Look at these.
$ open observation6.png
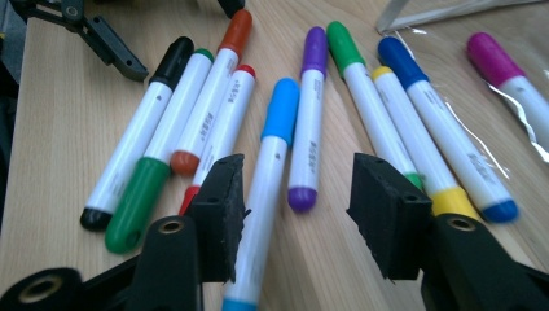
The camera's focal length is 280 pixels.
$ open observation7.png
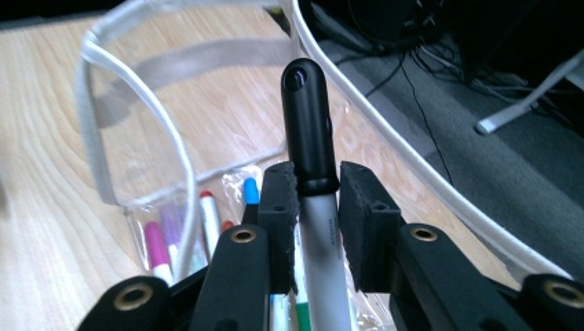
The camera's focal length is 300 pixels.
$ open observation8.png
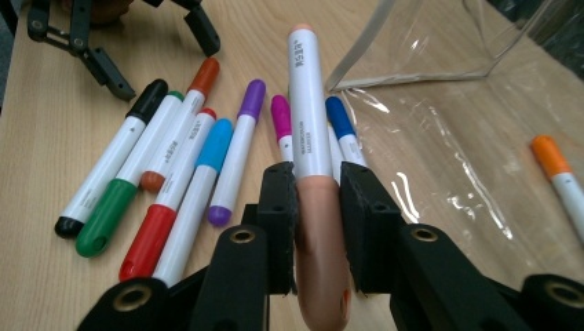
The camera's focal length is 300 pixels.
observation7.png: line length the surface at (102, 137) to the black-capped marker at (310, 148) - 15.4 cm
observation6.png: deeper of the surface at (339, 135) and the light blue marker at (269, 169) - The surface at (339, 135)
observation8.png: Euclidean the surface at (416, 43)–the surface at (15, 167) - 40.1 cm
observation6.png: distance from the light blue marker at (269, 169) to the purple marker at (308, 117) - 4.0 cm
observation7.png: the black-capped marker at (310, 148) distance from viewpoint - 10.9 cm
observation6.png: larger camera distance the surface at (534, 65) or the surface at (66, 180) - The surface at (534, 65)
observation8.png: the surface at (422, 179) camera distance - 24.4 cm
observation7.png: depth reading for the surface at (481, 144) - 142.5 cm
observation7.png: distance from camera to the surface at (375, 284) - 8.0 cm
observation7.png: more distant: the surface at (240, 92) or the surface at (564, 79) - The surface at (564, 79)
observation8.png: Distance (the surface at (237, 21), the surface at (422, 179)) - 25.3 cm
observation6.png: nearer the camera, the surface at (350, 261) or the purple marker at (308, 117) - The surface at (350, 261)
